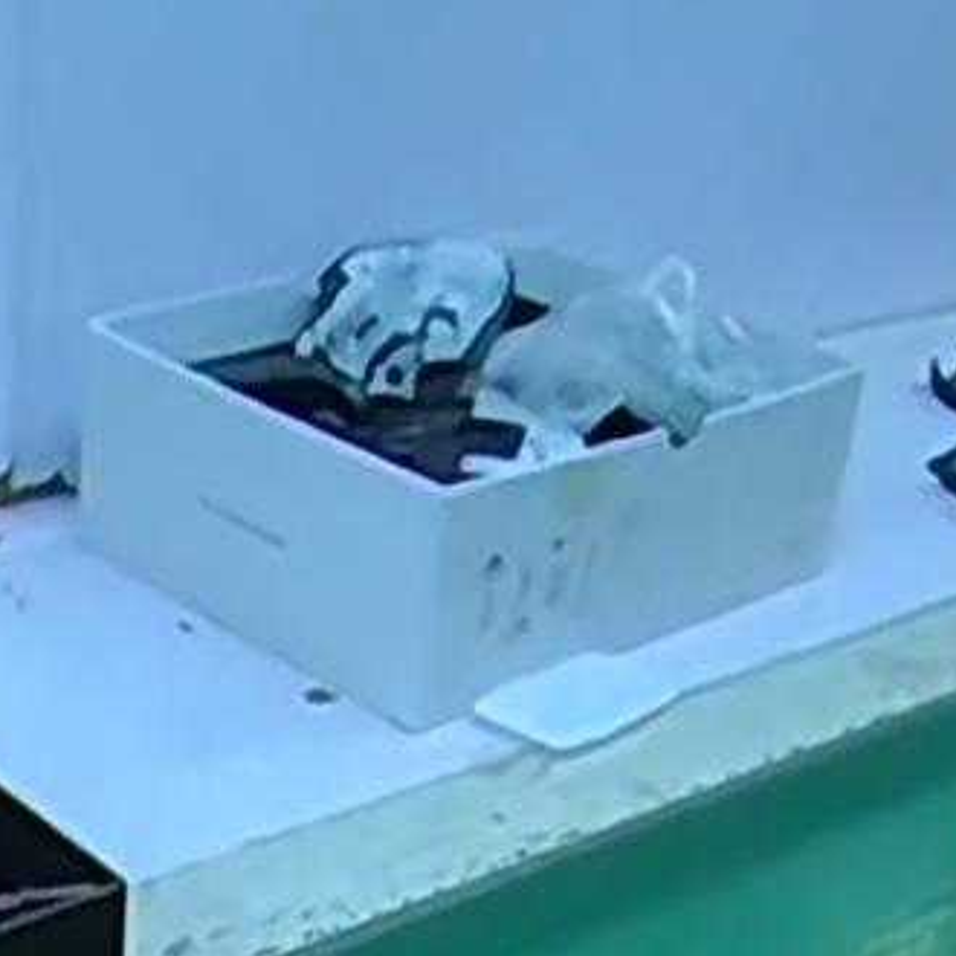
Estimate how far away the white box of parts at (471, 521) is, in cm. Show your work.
Edges: (80, 521), (857, 422)
True size ≈ 30.7 cm
Size in pixels = sqrt((857 - 80)^2 + (521 - 422)^2) = 783 px
Focal length ≈ 2210 px
Distance from the camera = focal length * true size / size in pixels = 2210 * 30.7 / 783 = 86.7 cm
